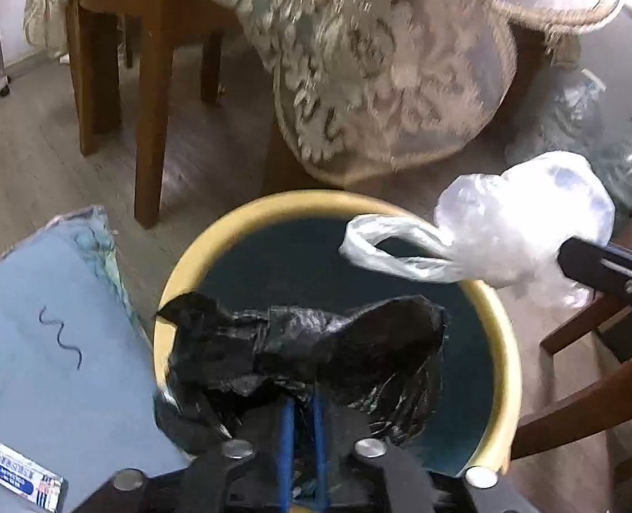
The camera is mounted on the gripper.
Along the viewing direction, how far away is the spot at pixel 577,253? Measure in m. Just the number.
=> 0.116
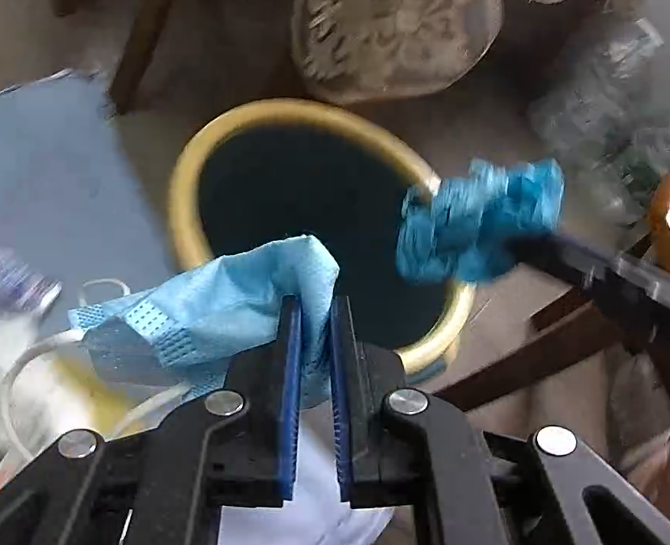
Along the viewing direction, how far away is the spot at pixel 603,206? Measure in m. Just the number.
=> 1.205
